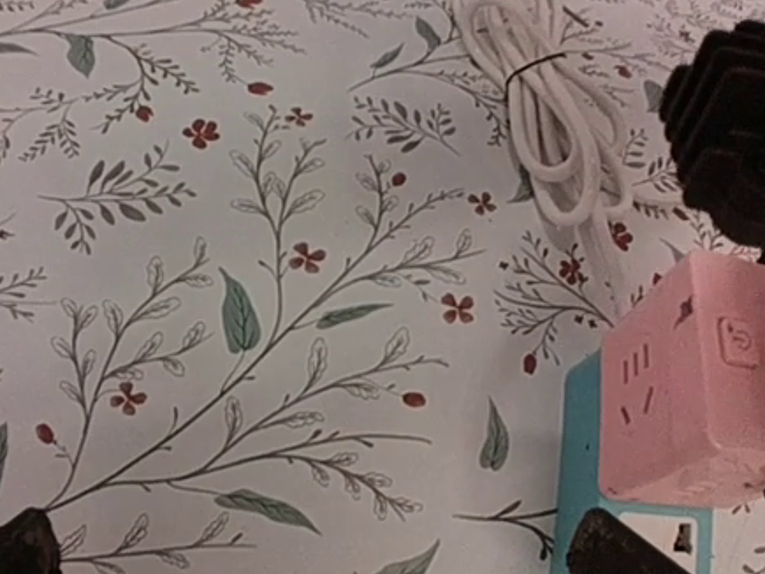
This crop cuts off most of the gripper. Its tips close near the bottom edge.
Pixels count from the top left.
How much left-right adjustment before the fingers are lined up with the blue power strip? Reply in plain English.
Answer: From here, 9.0 cm to the right.
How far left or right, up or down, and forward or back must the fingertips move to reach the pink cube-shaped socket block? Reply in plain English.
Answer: 10.3 cm to the right, 0.7 cm up and 3.9 cm forward to reach the pink cube-shaped socket block.
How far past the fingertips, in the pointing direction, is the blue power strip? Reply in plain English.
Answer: 6.7 cm ahead.
